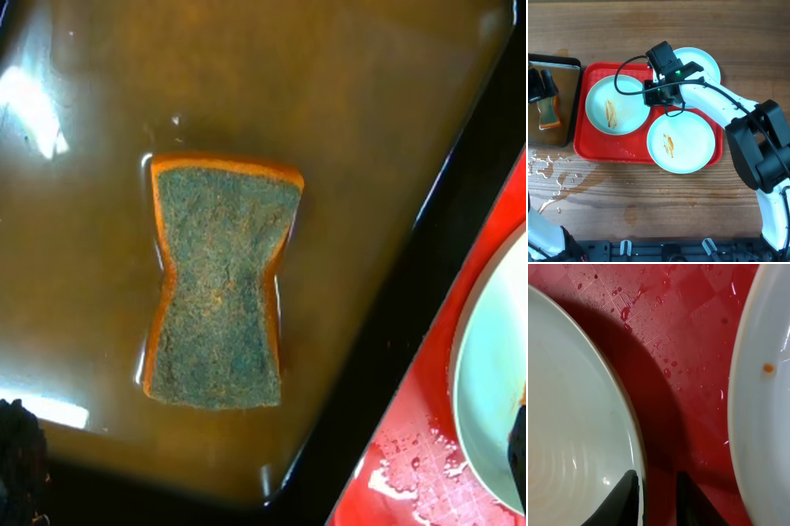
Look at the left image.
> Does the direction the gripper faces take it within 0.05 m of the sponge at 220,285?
yes
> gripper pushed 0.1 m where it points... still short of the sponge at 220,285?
no
